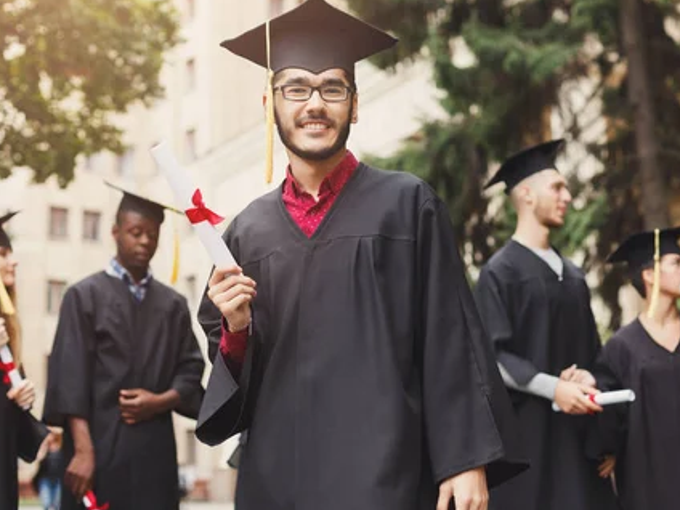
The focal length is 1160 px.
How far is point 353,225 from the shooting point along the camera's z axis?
346cm

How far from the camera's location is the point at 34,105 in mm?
13564

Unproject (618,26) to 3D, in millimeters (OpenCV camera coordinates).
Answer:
(3257, -2676, 13561)

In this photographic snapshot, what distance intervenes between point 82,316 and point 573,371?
2724mm

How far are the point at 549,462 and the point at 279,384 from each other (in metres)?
2.84

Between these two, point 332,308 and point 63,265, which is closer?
point 332,308

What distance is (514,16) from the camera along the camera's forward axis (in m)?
14.4

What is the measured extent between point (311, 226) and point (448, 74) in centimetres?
1058

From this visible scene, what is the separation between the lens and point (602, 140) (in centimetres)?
1513

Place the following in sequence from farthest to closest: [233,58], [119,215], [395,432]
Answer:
[233,58]
[119,215]
[395,432]

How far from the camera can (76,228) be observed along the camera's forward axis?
46.9m

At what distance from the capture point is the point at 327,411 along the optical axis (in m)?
3.32

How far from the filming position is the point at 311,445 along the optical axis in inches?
131

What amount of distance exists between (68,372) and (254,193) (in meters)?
29.6

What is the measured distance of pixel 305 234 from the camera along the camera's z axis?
3.51 meters

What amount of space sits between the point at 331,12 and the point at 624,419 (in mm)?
3510

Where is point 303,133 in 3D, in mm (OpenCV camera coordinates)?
(-110, -368, 3518)

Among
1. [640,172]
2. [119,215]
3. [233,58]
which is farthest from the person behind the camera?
[233,58]

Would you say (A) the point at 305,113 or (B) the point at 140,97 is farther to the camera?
(B) the point at 140,97

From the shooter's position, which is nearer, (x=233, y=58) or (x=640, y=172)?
(x=640, y=172)

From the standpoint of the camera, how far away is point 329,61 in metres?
3.60

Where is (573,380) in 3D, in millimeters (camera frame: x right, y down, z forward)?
(1145, 617, 5713)

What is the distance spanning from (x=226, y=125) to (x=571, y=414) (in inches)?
1423
